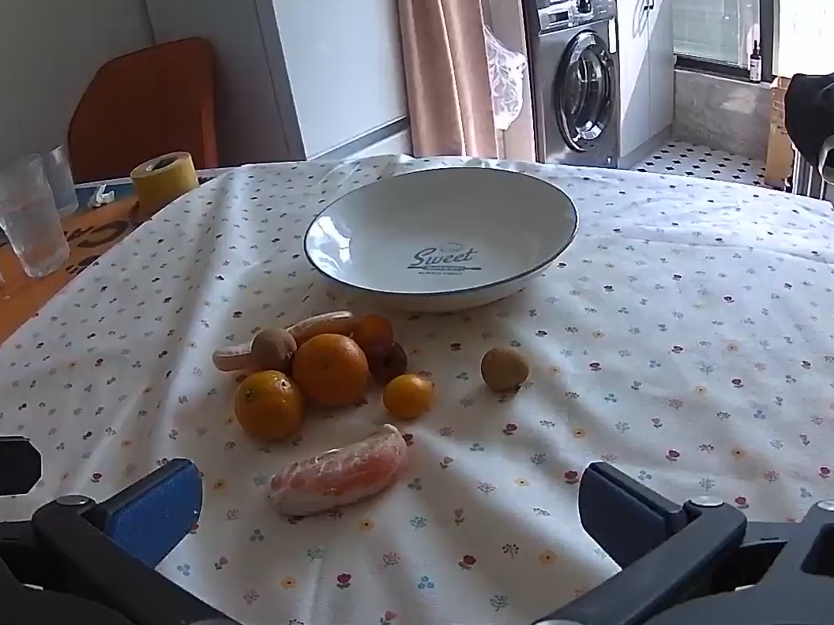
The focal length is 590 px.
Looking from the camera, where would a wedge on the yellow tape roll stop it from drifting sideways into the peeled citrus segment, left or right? right
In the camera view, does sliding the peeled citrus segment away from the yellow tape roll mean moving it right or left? right
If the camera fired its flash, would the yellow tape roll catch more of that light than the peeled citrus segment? no
